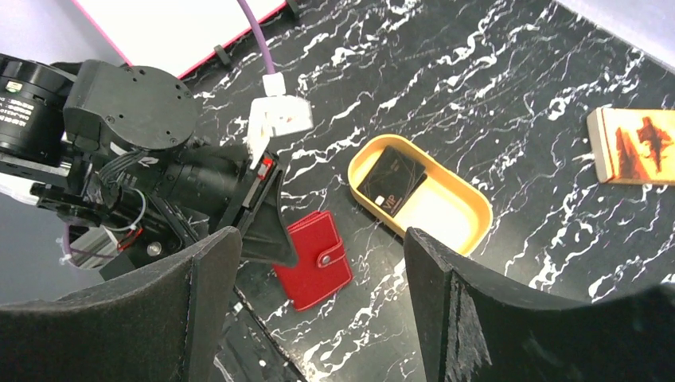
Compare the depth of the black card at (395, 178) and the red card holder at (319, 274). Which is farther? black card
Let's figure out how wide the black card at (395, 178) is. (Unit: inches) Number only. 2.5
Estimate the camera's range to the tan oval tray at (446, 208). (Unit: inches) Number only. 18.4
